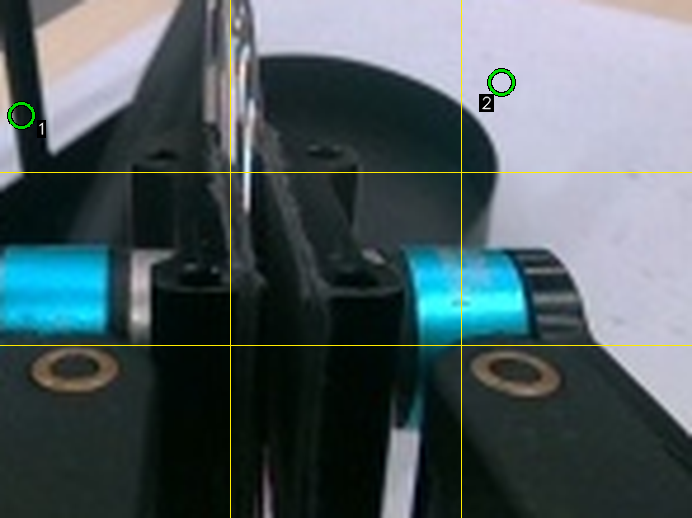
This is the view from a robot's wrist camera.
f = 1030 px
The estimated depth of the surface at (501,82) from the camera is 497 mm.
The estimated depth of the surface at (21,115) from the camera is 346 mm.
